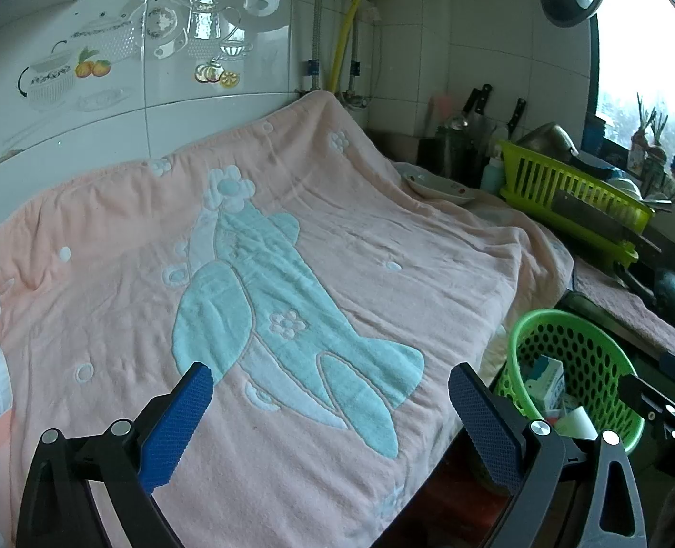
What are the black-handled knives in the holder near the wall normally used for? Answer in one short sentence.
They are normally used for cutting food.

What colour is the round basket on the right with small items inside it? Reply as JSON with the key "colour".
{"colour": "green"}

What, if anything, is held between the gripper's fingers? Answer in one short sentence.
The gripper isn't holding anything.

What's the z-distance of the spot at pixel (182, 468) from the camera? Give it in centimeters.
15.0

